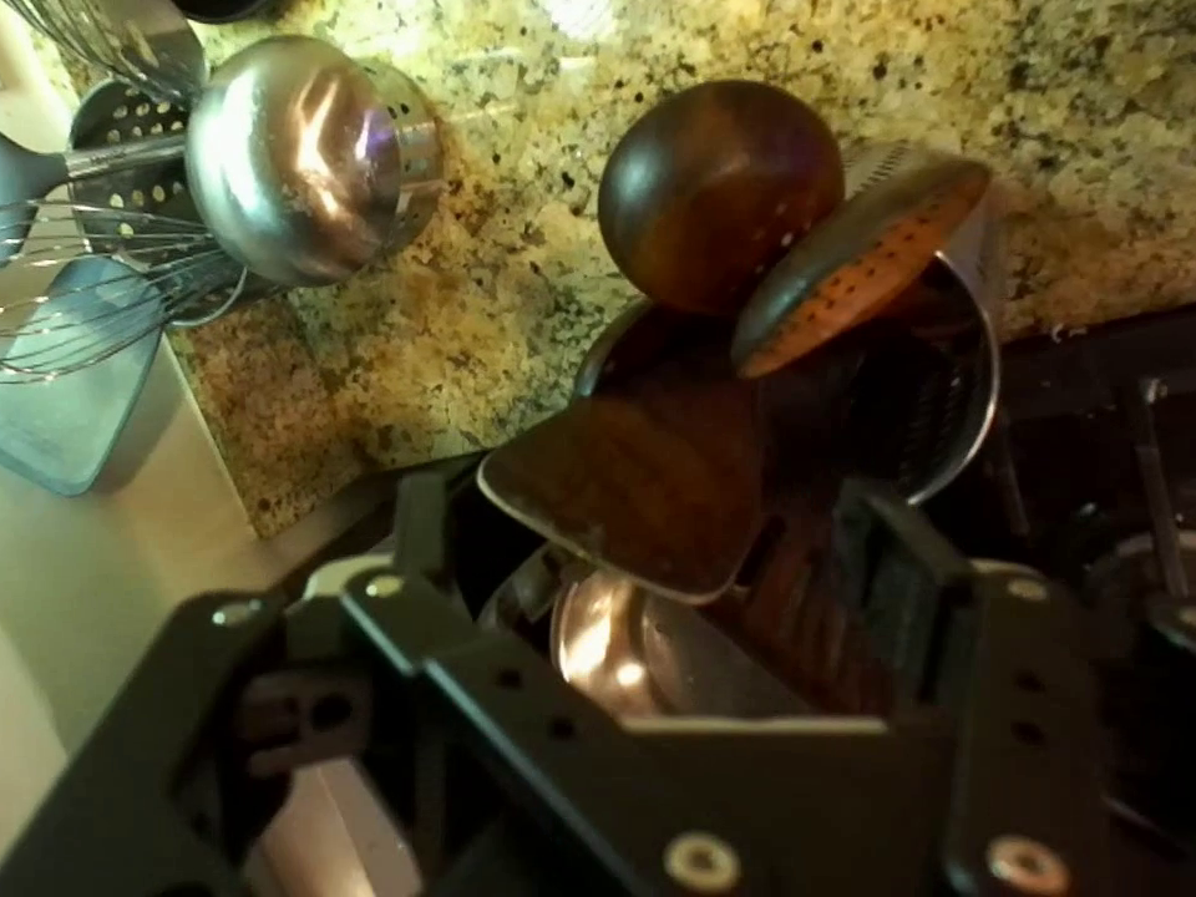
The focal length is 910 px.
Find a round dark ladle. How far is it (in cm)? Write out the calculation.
Pixel: (721, 193)
Edges: (645, 113), (775, 253)
Size in pixels = √((775 - 645)² + (253 - 113)²) = 191 px
Real size ≈ 5.8 cm
Depth = focal length × real size / size in pixels = 910 × 5.8 / 191 = 27.6 cm
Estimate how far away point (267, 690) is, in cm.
10.6
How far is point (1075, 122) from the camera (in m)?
0.404
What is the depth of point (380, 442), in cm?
66.9
